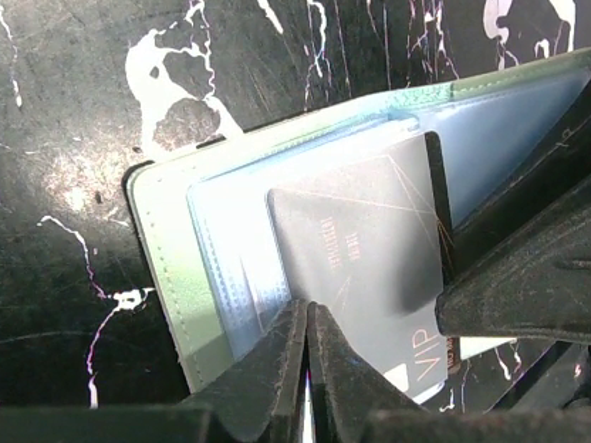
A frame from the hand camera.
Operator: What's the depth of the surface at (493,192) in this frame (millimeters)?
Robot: It's 166 mm away.
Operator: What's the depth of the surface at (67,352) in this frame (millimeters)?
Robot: It's 125 mm away.
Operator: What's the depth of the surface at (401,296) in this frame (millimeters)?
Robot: It's 163 mm away.
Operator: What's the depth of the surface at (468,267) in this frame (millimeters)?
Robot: It's 170 mm away.
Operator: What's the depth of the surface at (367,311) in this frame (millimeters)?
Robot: It's 158 mm away.
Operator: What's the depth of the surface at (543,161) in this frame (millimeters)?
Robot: It's 157 mm away.
